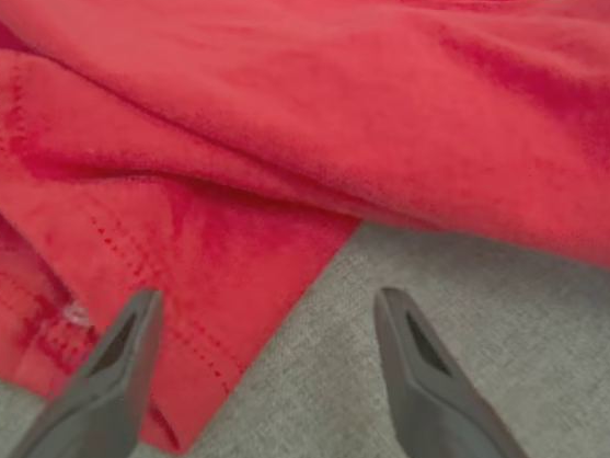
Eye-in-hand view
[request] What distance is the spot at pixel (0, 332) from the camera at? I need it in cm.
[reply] 9.5 cm
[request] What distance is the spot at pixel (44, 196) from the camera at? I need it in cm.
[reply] 10.5 cm
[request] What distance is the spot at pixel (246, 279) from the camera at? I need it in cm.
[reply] 11.5 cm
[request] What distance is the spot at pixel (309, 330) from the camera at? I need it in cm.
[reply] 11.6 cm
